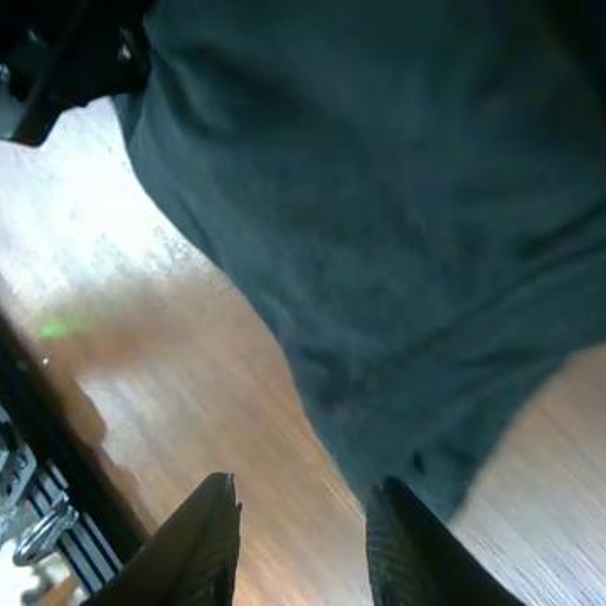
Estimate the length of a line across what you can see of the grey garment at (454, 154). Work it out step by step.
Actual span ≈ 16.0 cm
Opposite edges: (247, 298), (585, 64)
Span in pixels = √((585 - 247)² + (298 - 64)²) = 411 px
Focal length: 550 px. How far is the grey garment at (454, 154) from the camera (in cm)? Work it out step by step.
Distance from the camera = focal length · actual span / span in pixels = 550 · 16.0 / 411 = 21.4 cm
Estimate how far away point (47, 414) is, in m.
0.38
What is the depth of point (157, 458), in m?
0.33
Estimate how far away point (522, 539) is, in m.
0.21
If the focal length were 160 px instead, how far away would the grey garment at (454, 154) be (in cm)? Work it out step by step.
Distance from the camera = focal length · actual span / span in pixels = 160 · 16.0 / 411 = 6.2 cm
